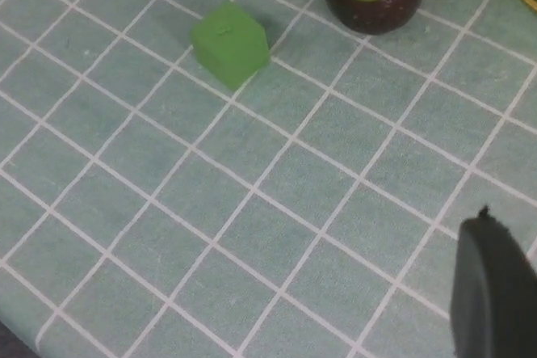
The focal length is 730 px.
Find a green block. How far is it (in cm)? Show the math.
Position in the image: (227, 36)
Endpoints: (205, 16), (255, 71)
Size in pixels = sqrt((255 - 205)^2 + (71 - 16)^2) = 74 px
True size: about 4.6 cm
Distance = focal length * true size / size in pixels = 730 * 4.6 / 74 = 45.4 cm
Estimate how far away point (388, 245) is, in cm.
40.1
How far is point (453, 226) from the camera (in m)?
0.401
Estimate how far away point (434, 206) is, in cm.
40.8
